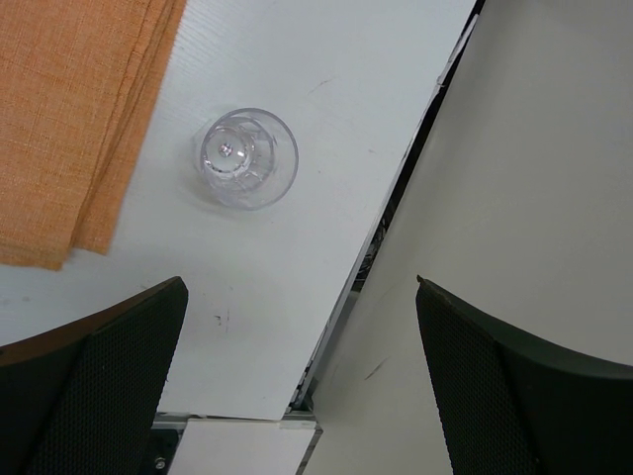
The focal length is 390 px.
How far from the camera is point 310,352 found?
1.724 ft

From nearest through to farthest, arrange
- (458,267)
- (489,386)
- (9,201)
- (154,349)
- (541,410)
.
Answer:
(541,410), (489,386), (154,349), (9,201), (458,267)

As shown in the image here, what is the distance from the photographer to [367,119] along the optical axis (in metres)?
0.457

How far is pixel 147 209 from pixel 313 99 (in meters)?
0.206

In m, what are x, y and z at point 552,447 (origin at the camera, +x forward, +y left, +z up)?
(0.066, -0.040, -0.035)

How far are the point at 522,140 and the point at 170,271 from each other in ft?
1.355

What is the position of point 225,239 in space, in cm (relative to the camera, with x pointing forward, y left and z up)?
(42.2, 10.0, 0.4)

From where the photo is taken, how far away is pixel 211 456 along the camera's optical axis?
1.643 ft

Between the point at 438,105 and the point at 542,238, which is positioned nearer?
the point at 542,238

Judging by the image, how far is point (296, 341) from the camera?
1.671 feet

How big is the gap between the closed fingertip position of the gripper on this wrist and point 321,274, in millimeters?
348

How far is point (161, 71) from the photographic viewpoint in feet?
1.107

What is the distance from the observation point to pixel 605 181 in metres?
0.352

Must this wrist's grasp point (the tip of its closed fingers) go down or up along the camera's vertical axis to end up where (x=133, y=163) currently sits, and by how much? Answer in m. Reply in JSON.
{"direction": "up", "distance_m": 0.089}

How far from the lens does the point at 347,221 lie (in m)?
0.488

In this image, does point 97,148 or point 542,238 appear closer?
point 97,148

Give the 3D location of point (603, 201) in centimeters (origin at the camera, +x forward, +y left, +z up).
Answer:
(34.9, -26.2, 3.8)

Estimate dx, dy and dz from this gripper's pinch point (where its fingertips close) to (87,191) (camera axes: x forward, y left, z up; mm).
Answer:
(175, 187, 60)

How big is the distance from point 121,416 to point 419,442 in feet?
1.382

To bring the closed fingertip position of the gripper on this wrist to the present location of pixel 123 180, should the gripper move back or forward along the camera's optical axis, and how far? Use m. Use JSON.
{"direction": "forward", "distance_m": 0.201}

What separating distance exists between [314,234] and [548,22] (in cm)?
36.7

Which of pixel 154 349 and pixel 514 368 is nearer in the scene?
pixel 514 368

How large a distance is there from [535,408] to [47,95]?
14.66 inches

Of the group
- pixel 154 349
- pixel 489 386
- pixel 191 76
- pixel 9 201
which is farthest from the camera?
pixel 191 76

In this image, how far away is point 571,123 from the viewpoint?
0.392 m

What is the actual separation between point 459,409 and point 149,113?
1.131ft

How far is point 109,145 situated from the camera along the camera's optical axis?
12.84 inches
